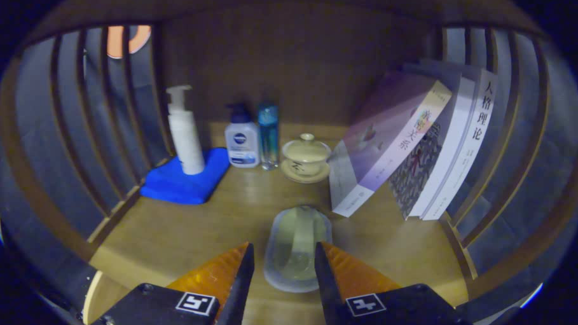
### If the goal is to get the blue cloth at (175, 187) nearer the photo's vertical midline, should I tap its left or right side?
left

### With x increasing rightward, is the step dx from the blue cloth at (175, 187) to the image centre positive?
yes

